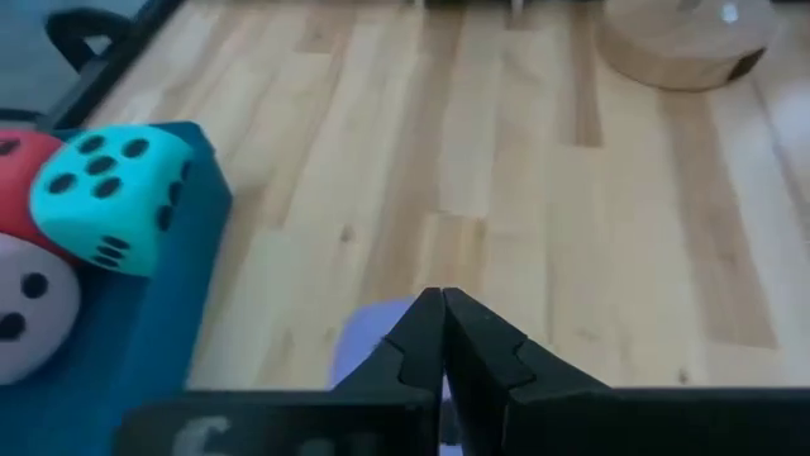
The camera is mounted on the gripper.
After a vertical flip of this frame, where would the red die @ (x=29, y=147) appear: right or left?
Left

If the red die @ (x=29, y=147) were slid straight up to the top edge of the photo, would it still be in the left half?
Yes

If y grows downward from the top of the photo, does the pink die @ (x=38, y=278) have a bigger y than the red die @ (x=29, y=147)?
Yes

